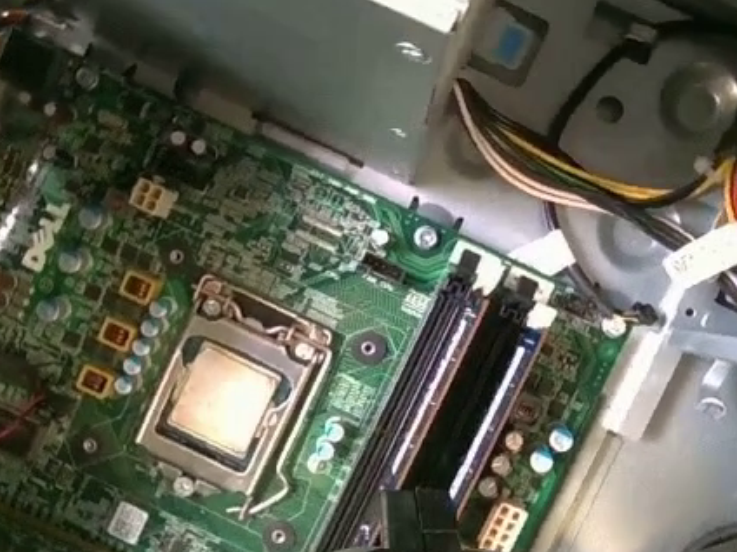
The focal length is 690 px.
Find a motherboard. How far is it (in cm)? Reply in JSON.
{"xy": [199, 342], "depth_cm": 23.9}
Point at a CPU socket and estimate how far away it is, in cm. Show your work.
Pixel: (249, 363)
Opposite edges: (204, 479), (274, 305)
Span in pixels = √((274 − 204)² + (479 − 305)²) = 188 px
Actual span ≈ 6.6 cm
Distance from the camera = focal length × actual span / span in pixels = 690 × 6.6 / 188 = 24.2 cm
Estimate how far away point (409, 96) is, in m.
0.14
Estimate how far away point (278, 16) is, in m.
0.13
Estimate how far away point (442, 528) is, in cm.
14.2
